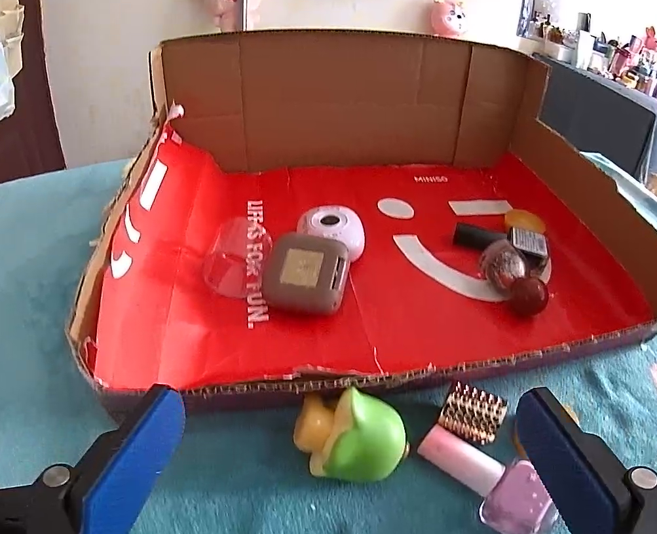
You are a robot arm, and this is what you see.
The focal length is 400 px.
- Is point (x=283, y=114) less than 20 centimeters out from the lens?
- No
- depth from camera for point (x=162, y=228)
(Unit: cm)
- 26.3 centimeters
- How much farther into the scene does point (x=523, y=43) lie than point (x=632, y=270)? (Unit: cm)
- 108.9 centimeters
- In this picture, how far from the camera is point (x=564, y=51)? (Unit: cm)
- 126.1 centimeters
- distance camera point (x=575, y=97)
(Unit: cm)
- 116.8 centimeters
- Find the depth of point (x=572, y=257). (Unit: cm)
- 29.5 centimeters
